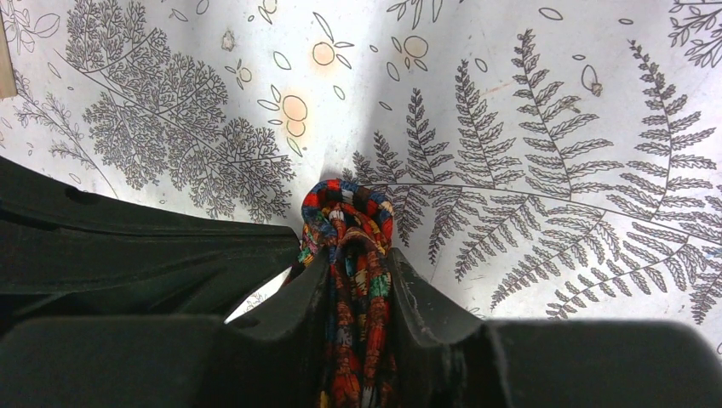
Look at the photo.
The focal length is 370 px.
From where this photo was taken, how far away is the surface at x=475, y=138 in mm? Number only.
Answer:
126
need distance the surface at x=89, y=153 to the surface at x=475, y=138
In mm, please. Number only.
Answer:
198
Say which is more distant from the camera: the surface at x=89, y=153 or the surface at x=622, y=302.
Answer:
surface at x=89, y=153
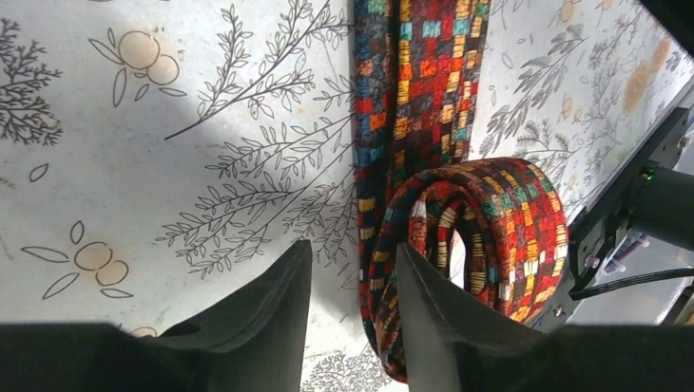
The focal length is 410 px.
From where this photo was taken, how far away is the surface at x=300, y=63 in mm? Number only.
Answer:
140
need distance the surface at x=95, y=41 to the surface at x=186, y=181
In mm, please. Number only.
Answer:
45
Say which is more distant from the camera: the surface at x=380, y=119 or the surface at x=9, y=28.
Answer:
surface at x=380, y=119
